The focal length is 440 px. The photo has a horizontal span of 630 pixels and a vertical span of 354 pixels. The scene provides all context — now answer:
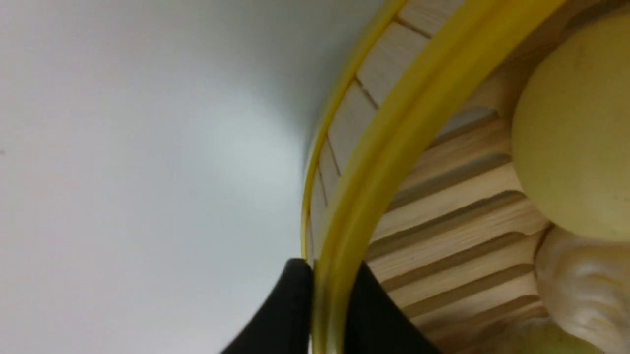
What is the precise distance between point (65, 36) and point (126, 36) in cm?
1.7

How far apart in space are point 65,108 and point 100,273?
63 millimetres

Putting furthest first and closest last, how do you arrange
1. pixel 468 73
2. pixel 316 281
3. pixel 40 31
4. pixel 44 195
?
pixel 44 195 → pixel 40 31 → pixel 316 281 → pixel 468 73

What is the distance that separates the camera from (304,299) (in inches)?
3.69

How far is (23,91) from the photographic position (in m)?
0.132

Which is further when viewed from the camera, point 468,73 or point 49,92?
point 49,92

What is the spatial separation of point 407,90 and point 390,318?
0.044 meters

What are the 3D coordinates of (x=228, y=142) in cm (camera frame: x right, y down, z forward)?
(-2.8, -1.3, 14.2)

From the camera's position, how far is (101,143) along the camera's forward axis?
0.460 feet

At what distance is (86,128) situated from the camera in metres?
0.138

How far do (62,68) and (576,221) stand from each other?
0.529ft

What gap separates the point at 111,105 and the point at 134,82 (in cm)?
1.1

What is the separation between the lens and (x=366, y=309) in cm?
8.9

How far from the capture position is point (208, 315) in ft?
0.576

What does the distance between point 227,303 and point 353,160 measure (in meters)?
0.104

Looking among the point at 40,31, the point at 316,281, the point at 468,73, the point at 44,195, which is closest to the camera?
the point at 468,73

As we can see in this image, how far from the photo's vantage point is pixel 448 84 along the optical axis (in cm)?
7.8

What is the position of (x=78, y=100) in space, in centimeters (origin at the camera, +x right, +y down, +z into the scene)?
(-7.1, -2.5, 13.4)

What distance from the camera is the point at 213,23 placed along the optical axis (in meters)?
0.125

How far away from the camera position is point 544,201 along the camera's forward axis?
5.71 inches

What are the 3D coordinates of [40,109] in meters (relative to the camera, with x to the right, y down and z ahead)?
(-0.083, -0.022, 0.134)

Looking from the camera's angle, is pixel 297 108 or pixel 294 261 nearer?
pixel 294 261

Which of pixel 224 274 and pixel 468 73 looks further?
pixel 224 274
